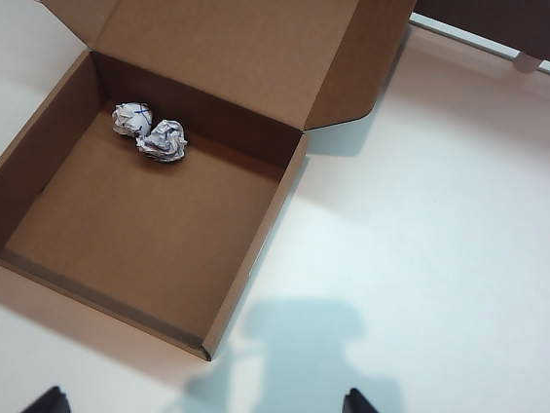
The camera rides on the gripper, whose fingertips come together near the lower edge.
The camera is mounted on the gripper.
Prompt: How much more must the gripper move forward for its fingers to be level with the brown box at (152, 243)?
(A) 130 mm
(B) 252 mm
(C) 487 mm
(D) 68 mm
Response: B

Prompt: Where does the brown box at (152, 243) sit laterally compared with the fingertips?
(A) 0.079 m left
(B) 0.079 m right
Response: A

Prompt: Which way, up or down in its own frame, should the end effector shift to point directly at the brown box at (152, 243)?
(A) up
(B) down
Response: B

